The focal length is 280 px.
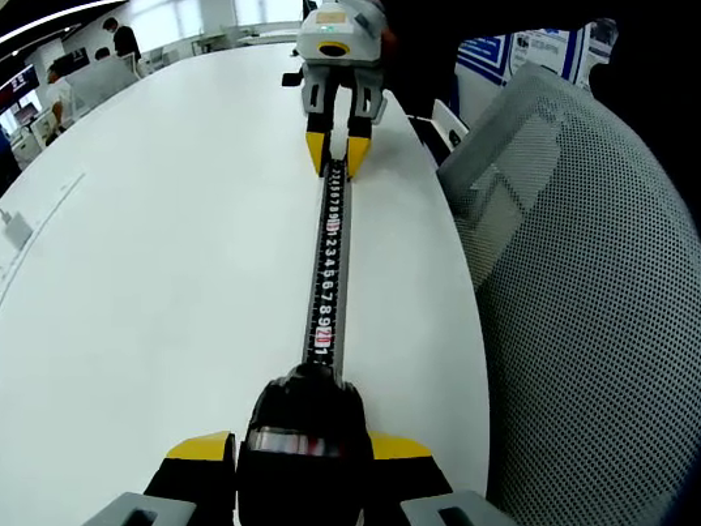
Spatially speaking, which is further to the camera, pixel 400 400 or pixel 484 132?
pixel 484 132

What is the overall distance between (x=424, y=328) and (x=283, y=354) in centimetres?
10.3

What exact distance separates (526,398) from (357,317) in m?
0.148

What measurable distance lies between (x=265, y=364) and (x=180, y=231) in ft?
0.525

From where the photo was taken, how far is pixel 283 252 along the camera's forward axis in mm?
226

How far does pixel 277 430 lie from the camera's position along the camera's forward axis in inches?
2.91

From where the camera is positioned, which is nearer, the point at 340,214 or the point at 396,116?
the point at 340,214

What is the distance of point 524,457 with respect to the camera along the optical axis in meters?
0.135

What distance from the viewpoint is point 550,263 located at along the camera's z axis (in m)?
0.182

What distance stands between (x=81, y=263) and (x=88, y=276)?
3.0cm

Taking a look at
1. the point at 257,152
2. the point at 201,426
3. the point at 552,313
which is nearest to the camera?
the point at 201,426

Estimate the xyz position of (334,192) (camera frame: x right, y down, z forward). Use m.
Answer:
(-0.014, -0.070, 0.269)

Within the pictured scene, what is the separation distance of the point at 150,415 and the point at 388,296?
195mm

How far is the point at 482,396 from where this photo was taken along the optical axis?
169 mm

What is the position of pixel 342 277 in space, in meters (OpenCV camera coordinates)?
(-0.006, 0.011, 0.212)

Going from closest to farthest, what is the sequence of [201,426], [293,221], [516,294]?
[201,426] < [516,294] < [293,221]

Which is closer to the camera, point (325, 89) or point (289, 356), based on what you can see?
point (289, 356)

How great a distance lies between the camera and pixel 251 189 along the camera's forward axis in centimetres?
27.5

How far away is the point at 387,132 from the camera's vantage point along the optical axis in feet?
1.303

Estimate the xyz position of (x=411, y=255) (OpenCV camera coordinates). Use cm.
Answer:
(5.4, -0.8, 24.1)

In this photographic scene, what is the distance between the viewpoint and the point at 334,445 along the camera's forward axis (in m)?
0.073

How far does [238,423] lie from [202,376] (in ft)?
0.134

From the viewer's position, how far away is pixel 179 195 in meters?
0.265
